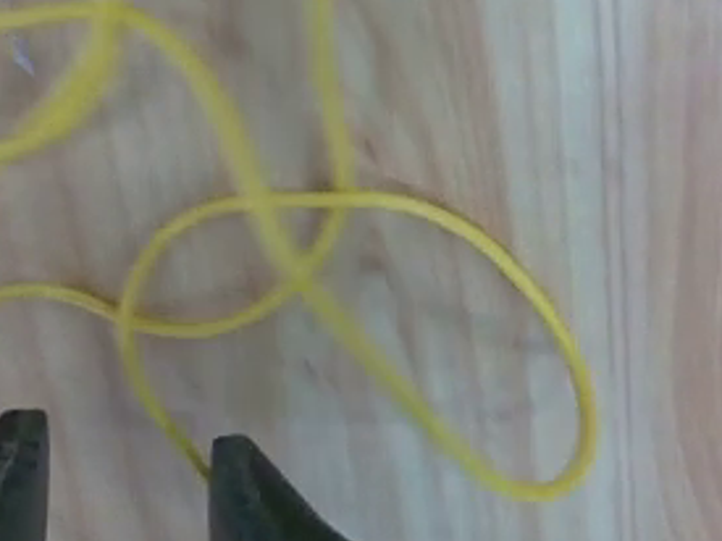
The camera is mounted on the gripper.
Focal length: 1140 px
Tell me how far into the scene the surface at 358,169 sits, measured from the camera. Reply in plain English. It's roughly 13.6 cm from the lens.
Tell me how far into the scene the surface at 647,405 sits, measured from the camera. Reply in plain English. It's roughly 14.8 cm from the lens.
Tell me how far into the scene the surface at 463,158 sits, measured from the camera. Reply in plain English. It's roughly 13.4 cm from the lens.
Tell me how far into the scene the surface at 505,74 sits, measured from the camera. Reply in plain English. It's roughly 12.9 cm from the lens.
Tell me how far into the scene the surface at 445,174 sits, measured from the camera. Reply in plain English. It's roughly 13.5 cm from the lens.
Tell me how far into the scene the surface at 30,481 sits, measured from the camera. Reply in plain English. It's roughly 12.1 cm from the lens.
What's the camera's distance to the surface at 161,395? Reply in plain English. Depth: 15.5 cm.
